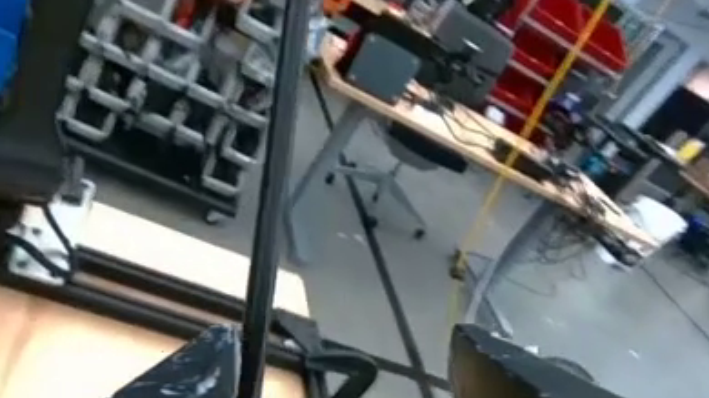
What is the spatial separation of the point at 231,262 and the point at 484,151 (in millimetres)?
1895

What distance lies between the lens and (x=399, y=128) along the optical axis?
306.5 cm

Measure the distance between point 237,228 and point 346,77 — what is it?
2.392 ft

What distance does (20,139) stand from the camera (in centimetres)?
45.3

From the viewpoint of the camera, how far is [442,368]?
246.3 cm

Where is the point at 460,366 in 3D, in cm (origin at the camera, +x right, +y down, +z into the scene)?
(1.8, 2.9, 10.1)

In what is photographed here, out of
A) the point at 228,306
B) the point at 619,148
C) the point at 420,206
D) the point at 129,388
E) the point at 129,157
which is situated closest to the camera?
the point at 129,388

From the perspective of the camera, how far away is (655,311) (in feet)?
15.746

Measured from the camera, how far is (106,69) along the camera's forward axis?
6.588 feet

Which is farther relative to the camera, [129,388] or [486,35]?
[486,35]

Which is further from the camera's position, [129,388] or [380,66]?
[380,66]

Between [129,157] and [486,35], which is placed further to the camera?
[486,35]

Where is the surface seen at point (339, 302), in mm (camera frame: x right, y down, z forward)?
(-68, 428, 2415)

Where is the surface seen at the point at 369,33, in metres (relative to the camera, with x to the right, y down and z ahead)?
(0.045, -0.568, 2.116)

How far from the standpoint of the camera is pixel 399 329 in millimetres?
2509

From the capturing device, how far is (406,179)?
4064mm

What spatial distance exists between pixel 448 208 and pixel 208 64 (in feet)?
7.678

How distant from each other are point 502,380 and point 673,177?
6.227 m

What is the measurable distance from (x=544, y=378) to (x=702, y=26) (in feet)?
20.901

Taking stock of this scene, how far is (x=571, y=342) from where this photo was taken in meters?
3.423

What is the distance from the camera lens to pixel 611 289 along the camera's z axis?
181.66 inches

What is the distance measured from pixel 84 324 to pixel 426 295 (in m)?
2.478

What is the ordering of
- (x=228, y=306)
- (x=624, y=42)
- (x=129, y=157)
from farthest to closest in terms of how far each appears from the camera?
1. (x=624, y=42)
2. (x=129, y=157)
3. (x=228, y=306)
